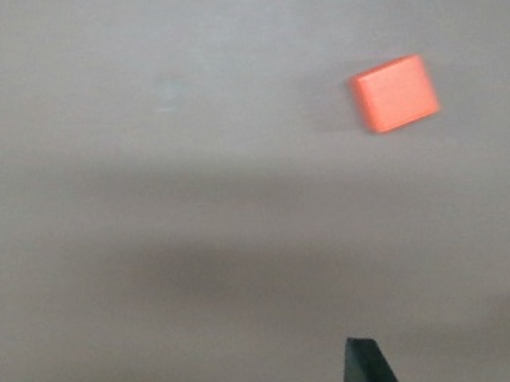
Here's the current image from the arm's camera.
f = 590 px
Input: Please find the distance between the orange-red cube @ (396, 93) and the gripper's fingertips. Give it in millimetres.
Output: 364 millimeters.
